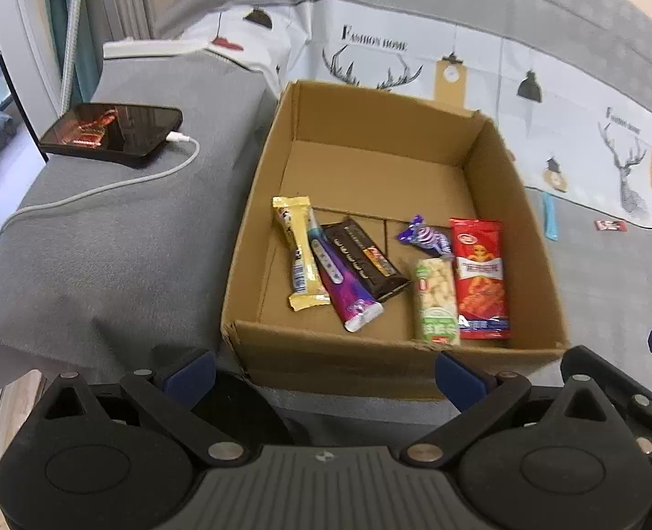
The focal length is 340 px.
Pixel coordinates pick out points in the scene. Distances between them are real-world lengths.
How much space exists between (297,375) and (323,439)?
0.09 meters

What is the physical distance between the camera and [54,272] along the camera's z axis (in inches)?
7.63

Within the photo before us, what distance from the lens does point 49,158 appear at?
24.6 cm

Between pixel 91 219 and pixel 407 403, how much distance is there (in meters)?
0.34

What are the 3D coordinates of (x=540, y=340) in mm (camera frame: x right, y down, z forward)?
(198, 69, 261)

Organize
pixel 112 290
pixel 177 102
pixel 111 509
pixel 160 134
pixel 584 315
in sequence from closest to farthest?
pixel 111 509
pixel 112 290
pixel 160 134
pixel 177 102
pixel 584 315

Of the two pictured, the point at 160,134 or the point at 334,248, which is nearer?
the point at 160,134

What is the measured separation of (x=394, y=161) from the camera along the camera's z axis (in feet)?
1.54

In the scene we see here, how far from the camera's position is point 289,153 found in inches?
17.75

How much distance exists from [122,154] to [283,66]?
0.36 meters

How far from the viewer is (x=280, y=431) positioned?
30.0 centimetres

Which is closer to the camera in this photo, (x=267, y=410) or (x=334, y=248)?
(x=267, y=410)

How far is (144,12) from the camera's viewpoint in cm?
64.0

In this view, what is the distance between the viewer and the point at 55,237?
7.98 inches

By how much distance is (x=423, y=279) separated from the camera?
0.33 metres

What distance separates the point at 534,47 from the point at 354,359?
26.77 inches

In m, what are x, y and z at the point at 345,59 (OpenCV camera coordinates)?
(0.034, -0.370, 0.528)
